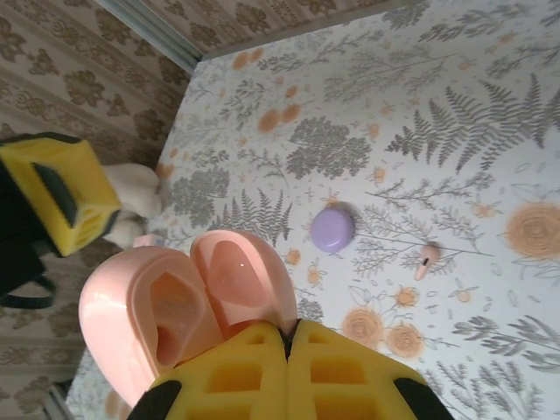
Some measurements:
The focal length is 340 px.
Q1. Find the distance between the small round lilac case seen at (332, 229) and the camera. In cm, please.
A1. 36 cm

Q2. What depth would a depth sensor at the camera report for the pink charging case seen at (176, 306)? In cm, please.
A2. 8 cm

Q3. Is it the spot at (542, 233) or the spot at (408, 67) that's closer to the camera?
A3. the spot at (542, 233)

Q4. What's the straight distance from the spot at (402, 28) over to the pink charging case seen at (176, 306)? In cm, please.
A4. 46 cm

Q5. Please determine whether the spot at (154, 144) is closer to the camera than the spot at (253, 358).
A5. no

